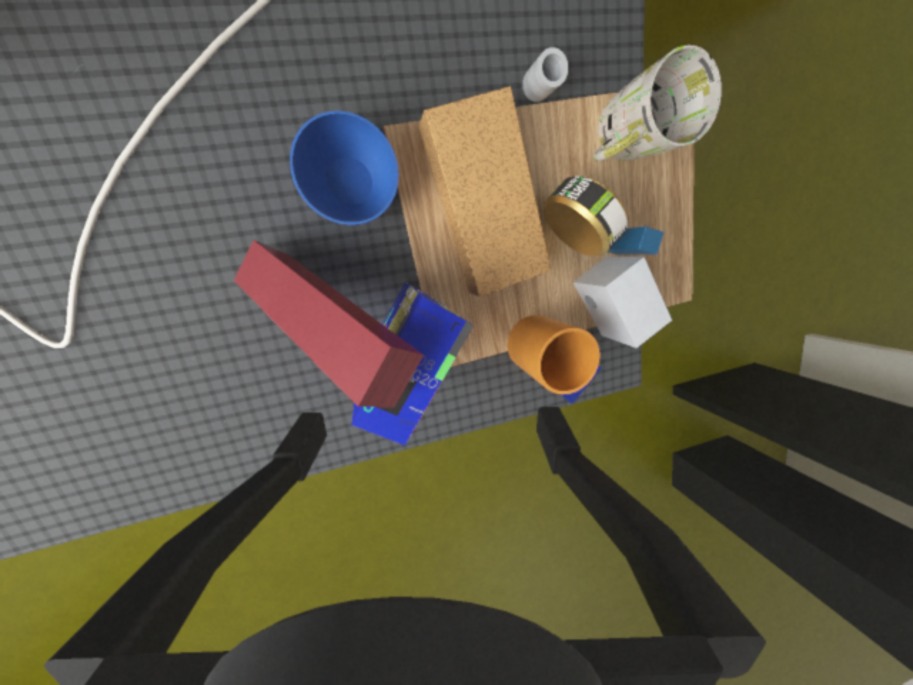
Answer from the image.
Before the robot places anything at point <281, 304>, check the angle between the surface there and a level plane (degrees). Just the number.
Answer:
50
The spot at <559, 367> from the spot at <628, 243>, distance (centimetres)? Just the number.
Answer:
15.8
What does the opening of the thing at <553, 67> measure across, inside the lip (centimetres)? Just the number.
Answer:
2.3
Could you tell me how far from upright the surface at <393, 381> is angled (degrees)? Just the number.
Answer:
50
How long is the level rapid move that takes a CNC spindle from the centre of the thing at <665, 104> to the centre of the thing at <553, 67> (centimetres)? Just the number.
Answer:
11.7
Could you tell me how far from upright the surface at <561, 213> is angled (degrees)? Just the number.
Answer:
0
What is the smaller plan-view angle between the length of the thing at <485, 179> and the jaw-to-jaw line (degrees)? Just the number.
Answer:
73
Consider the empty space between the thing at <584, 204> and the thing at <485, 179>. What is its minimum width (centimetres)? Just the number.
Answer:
1.4
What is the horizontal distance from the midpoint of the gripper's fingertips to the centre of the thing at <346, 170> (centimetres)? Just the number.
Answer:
15.0
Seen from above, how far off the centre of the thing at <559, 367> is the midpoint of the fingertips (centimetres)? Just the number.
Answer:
17.4
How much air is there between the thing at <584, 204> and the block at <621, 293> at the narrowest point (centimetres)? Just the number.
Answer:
2.6
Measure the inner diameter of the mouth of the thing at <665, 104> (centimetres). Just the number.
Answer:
7.7
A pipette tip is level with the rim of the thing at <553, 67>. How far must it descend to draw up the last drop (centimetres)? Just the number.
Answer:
3.3
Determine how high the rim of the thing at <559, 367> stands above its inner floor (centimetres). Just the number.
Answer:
7.9
